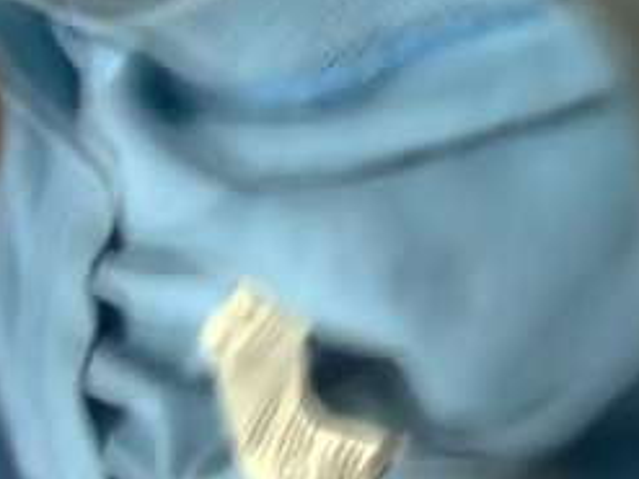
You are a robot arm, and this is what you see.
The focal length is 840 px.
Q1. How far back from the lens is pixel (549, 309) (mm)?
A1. around 95 mm

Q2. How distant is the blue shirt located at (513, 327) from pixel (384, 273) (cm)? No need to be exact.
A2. around 2 cm

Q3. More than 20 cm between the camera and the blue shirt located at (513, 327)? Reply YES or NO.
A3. NO

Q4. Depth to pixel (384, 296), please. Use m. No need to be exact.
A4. around 0.11 m

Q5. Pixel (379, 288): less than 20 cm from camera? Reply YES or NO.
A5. YES

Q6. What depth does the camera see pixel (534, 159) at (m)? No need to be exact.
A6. around 0.09 m

